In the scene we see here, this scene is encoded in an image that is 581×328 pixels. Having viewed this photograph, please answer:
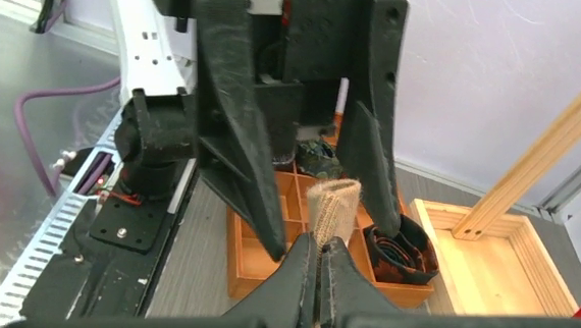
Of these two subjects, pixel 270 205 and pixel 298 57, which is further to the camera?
pixel 298 57

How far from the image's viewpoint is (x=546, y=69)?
2.413 feet

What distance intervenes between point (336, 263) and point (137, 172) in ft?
1.497

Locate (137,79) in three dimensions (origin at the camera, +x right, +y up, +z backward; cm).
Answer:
(-15.9, 8.7, -48.0)

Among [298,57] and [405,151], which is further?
[405,151]

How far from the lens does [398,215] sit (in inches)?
8.77

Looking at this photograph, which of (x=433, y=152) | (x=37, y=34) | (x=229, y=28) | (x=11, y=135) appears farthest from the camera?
(x=433, y=152)

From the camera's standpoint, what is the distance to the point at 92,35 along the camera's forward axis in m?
0.777

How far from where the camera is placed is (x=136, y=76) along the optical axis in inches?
18.93

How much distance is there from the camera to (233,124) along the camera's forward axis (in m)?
0.200

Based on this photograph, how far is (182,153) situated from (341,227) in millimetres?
383

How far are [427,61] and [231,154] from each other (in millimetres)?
624

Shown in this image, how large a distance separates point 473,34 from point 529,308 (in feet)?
1.470

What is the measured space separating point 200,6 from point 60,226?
41.0 cm

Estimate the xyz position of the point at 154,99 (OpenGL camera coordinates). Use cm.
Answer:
(-14.3, 6.8, -48.5)

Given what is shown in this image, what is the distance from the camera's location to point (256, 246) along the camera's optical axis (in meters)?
0.574

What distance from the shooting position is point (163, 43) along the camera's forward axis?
1.638 ft

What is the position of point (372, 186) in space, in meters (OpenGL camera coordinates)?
(0.044, -0.012, -0.231)

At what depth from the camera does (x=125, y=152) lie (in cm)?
49.7

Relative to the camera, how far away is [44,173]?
0.552 metres

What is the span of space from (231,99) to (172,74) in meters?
0.322

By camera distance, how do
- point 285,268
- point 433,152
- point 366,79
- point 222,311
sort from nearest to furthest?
1. point 285,268
2. point 366,79
3. point 222,311
4. point 433,152

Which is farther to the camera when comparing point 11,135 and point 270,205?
point 11,135
